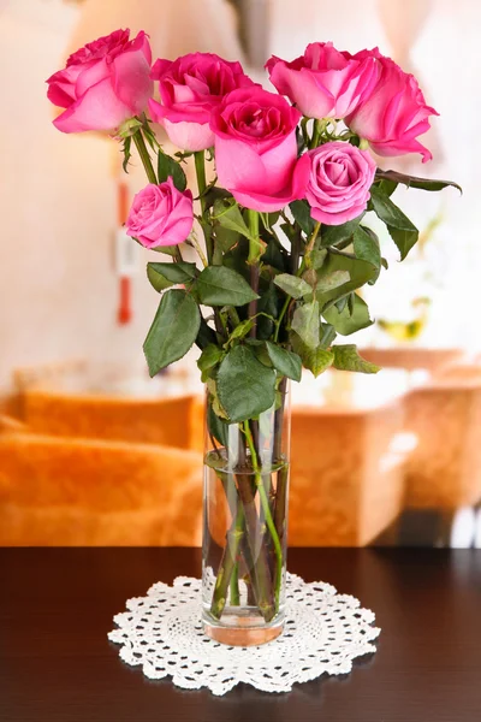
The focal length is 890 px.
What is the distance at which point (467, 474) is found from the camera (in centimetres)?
139

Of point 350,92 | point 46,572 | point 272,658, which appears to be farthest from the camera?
point 46,572

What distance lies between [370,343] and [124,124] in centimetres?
57

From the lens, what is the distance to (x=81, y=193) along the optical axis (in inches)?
51.0

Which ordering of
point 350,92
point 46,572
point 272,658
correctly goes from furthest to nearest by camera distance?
point 46,572 > point 272,658 > point 350,92

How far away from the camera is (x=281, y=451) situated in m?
1.01

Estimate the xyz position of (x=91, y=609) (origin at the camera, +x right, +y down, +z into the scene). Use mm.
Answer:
(-190, 318, 1139)

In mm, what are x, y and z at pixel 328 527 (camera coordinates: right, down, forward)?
(138, 260, 1389)

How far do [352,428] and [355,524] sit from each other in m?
0.15

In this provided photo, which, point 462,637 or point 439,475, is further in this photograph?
point 439,475

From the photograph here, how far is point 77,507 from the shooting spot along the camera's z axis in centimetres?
136

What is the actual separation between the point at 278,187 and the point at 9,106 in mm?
610

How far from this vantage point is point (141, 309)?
132 cm

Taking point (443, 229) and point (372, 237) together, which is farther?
point (443, 229)

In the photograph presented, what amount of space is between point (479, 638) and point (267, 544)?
298 millimetres

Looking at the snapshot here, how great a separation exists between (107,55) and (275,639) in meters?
0.68

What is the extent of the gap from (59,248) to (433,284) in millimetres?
560

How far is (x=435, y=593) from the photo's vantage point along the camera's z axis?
1218 mm

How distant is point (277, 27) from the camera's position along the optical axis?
1269 millimetres

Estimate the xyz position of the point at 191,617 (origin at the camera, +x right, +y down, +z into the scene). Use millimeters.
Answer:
(-61, 320, 1108)

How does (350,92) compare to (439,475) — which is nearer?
(350,92)

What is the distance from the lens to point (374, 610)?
3.78 ft

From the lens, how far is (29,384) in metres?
1.33
